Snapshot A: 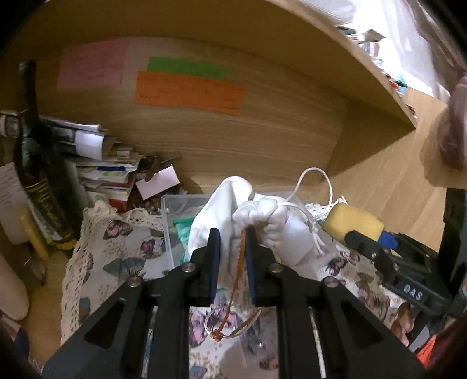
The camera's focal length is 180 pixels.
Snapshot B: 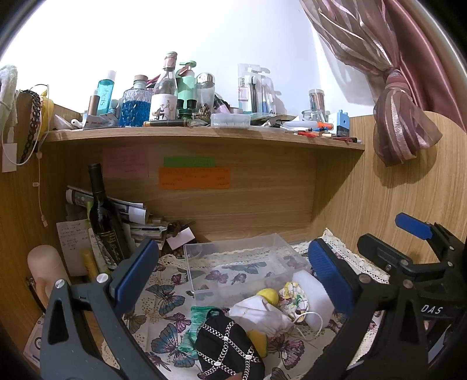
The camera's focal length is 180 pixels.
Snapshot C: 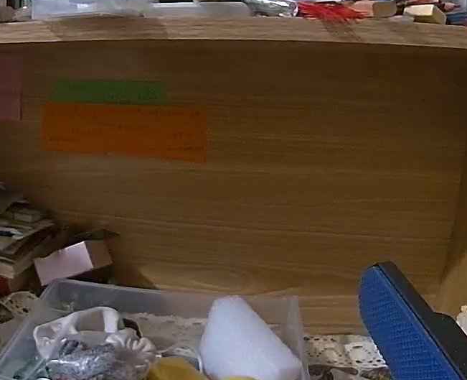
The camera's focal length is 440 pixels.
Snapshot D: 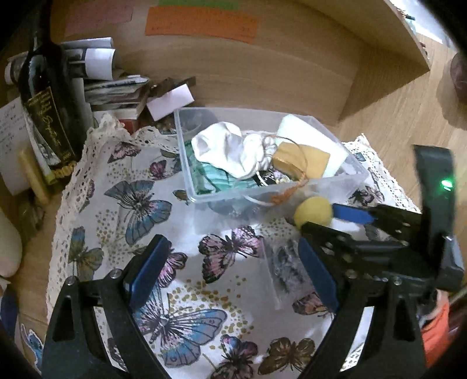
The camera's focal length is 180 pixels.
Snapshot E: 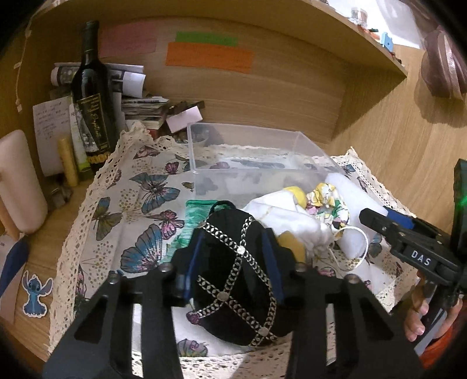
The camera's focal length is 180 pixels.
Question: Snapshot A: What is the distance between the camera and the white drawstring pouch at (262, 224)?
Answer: ~127 mm

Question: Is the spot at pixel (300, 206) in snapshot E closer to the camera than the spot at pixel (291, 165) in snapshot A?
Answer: yes

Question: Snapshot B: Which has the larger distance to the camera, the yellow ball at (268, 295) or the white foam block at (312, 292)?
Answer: the yellow ball

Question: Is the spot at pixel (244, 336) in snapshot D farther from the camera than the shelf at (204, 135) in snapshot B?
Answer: no

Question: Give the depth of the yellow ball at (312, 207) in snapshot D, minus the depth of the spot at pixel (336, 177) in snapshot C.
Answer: -325 mm

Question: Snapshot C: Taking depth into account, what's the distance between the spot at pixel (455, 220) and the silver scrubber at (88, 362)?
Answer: ~442 mm

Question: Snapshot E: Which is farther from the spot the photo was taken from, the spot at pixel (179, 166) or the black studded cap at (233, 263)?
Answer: the spot at pixel (179, 166)

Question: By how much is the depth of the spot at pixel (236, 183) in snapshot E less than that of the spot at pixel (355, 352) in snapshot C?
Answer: 229 mm

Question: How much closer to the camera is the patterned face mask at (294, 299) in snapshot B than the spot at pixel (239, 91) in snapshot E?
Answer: 121 mm

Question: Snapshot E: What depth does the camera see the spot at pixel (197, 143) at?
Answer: ~354 mm

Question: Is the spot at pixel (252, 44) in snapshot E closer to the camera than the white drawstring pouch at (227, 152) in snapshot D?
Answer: no

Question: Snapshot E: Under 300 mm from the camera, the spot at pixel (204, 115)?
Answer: no

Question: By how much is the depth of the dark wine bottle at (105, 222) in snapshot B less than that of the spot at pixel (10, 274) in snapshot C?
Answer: 170 mm

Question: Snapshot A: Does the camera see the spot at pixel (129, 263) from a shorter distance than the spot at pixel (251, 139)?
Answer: yes

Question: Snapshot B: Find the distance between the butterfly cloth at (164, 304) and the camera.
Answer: ~297 mm

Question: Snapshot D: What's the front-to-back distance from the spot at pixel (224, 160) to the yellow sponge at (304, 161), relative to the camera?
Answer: ~27 mm

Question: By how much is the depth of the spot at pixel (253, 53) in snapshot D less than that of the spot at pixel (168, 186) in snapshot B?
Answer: 205 mm

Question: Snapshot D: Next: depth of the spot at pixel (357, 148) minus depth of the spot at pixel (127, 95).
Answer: ~209 mm

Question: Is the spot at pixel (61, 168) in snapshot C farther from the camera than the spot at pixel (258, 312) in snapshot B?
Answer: yes

